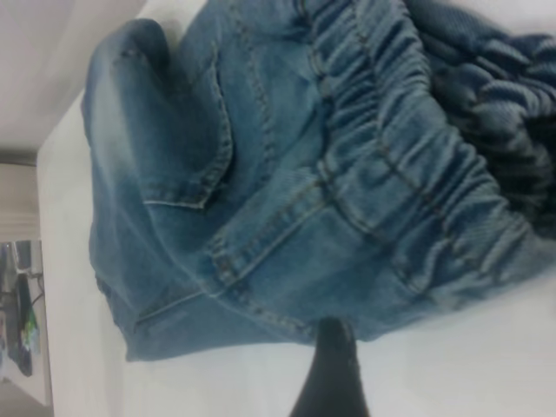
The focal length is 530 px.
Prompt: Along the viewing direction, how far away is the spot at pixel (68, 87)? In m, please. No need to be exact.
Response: 0.74 meters.

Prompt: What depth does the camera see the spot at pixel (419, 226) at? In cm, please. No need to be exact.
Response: 15 centimeters.

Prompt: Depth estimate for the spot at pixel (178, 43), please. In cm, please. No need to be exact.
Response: 39 centimeters.

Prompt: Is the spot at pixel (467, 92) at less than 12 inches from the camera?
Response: Yes.

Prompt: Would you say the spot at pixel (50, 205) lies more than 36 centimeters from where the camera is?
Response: Yes.

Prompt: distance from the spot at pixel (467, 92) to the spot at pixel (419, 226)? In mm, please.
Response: 43 millimeters.

